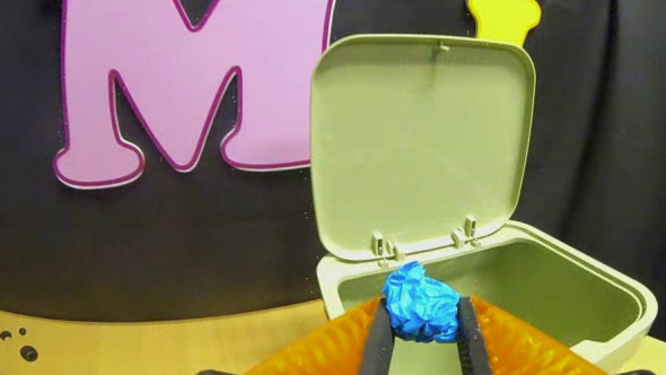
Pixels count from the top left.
Would the spot at pixel [627, 199] be farther from the viewpoint than the single lid located at [423, 141]? True or false?
true
How far would I have to move to get from the spot at pixel [627, 199] to the spot at pixel [261, 72] in a straight line (inches)?
about 31.0 inches
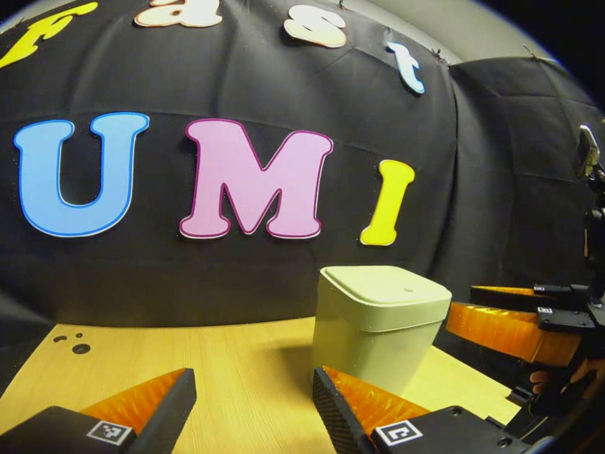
Would the booth wall located at [216, 275] be farther from the viewpoint than the spot at pixel [222, 146]? True or false?
true
How far would I have to move to get from the spot at pixel [117, 123] to the wooden desktop located at [232, 379] in a straight line (inches)?
about 26.2 inches
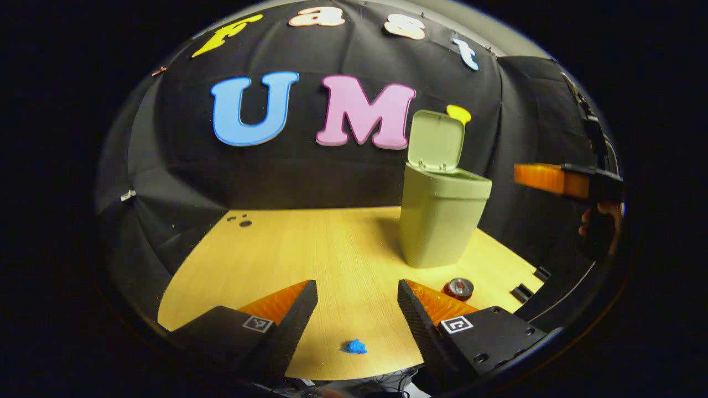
Would the pale green bin located at [442, 226] be farther from the viewpoint than the spot at pixel [278, 305]? True or false?
true
How far would I have to move to get from the pale green bin located at [442, 226] to the spot at pixel [285, 165] in a straight line (inches)?
about 21.9 inches
